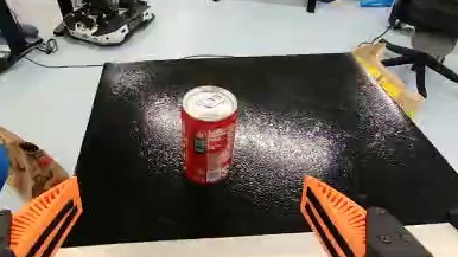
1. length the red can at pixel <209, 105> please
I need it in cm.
I'd put the red can at pixel <209, 105> at 11.2 centimeters.
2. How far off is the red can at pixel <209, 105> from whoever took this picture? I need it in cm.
I'd estimate 28.2 centimeters.
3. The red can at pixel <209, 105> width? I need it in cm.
About 5.3 centimeters, judging by the image.
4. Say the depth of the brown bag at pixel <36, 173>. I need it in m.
Somewhere near 1.088 meters.
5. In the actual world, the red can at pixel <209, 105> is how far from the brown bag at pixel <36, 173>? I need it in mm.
Looks like 1029 millimeters.
